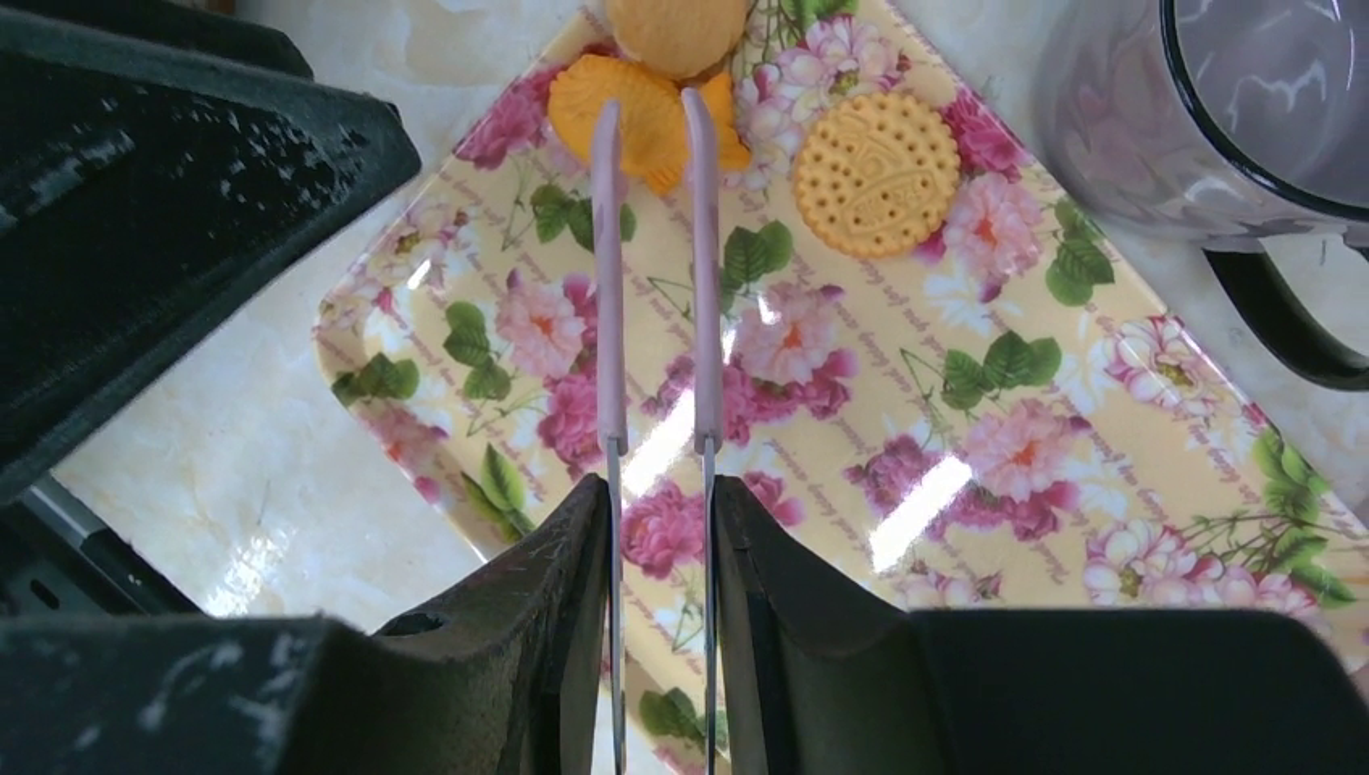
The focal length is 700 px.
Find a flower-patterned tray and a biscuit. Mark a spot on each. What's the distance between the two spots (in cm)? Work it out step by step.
Flower-patterned tray: pixel (995, 439), depth ≈ 21.9 cm
Biscuit: pixel (877, 165), depth ≈ 20.3 cm
Offset across the image ≈ 9.1 cm
Depth offset = 21.9 − 20.3 = 1.6 cm
Straight-line distance = √(offset across the image² + depth offset²) = √(9.1² + 1.6²) = 9.2 cm
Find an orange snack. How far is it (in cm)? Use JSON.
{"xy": [601, 79], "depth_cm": 20.9}
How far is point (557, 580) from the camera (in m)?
0.088
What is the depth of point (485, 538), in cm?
24.6
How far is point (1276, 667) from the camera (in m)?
0.033
